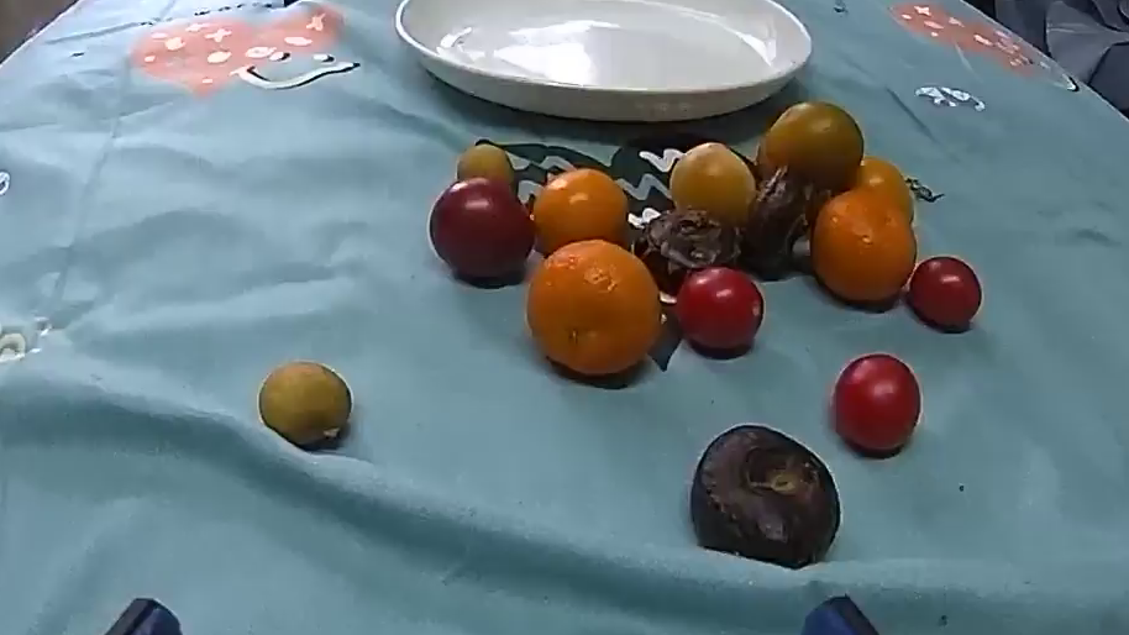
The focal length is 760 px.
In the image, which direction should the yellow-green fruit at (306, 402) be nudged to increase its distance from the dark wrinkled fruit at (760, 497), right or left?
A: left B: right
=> A
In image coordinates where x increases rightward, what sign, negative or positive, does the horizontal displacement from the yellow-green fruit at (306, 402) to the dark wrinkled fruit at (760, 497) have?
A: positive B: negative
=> A
